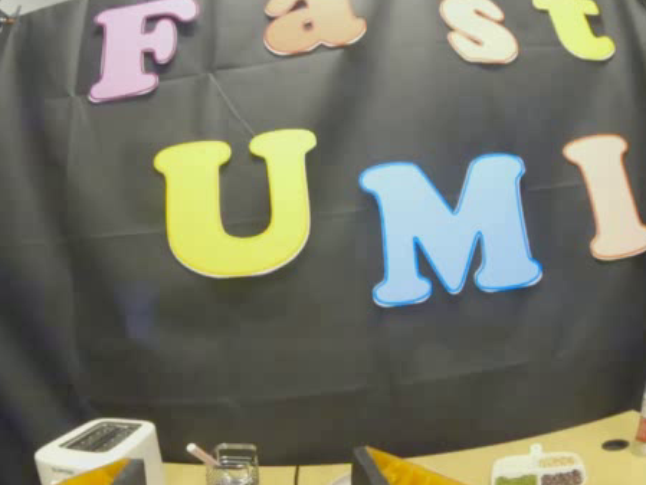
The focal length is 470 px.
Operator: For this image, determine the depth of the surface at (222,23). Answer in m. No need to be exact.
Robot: 1.01 metres
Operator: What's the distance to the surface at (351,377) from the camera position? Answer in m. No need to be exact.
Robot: 0.89 metres
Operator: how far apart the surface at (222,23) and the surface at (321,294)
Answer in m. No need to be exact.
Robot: 0.78 metres
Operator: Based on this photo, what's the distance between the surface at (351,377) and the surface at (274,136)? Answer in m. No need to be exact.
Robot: 0.59 metres
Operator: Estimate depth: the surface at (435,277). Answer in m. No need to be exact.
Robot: 0.92 metres
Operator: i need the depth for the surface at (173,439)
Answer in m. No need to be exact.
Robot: 0.86 metres
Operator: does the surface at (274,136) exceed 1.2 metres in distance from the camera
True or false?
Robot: false
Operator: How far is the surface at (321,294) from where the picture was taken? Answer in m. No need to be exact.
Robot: 0.92 metres
